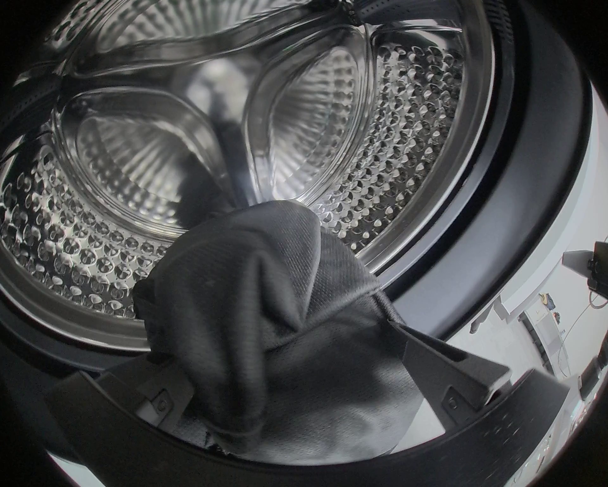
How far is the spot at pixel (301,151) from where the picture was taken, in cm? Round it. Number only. 26
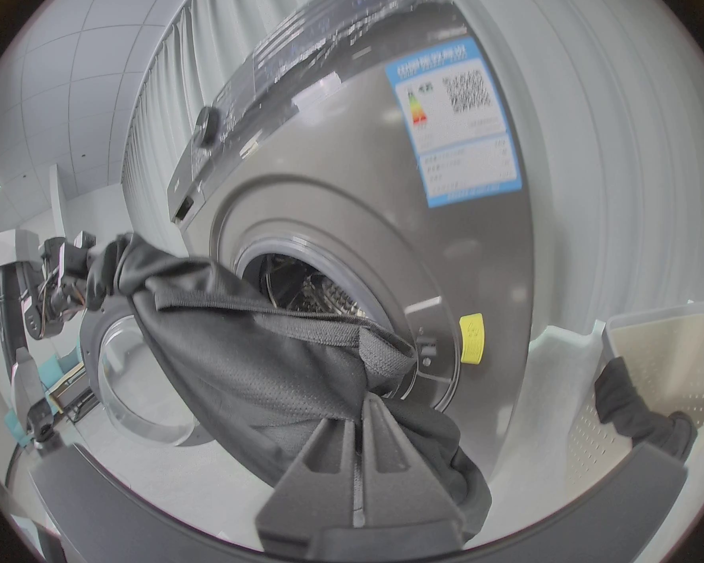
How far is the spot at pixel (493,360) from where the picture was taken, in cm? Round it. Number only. 17
